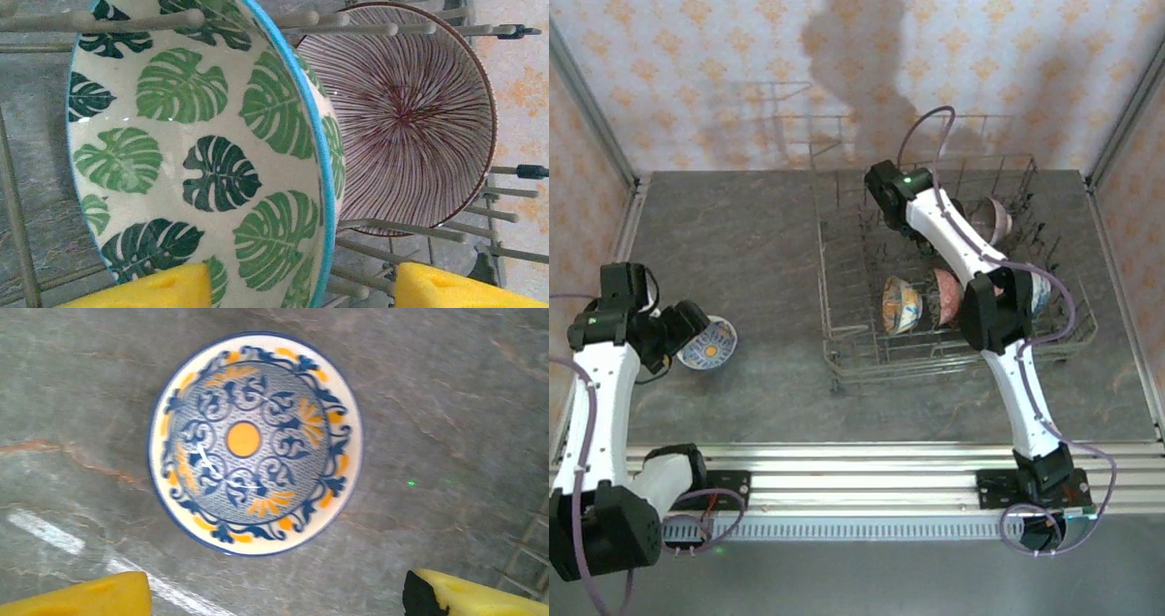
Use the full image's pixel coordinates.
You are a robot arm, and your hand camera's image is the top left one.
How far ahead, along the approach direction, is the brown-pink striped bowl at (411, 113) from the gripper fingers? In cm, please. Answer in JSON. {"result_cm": 12.9}
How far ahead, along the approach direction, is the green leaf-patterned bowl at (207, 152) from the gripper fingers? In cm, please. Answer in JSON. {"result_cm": 7.4}
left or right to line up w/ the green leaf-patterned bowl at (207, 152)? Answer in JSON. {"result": "left"}
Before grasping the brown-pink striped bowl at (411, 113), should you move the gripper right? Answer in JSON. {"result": true}
